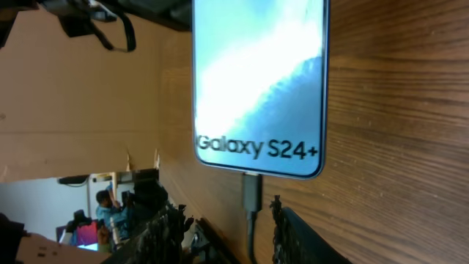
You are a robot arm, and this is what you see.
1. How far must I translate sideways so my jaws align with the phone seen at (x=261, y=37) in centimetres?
Right 1.4 centimeters
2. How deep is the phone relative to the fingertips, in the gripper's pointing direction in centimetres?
5.5 centimeters
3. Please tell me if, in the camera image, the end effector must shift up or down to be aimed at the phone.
Up
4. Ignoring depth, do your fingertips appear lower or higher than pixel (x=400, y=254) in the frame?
Higher
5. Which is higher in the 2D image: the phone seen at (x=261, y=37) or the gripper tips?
The phone seen at (x=261, y=37)
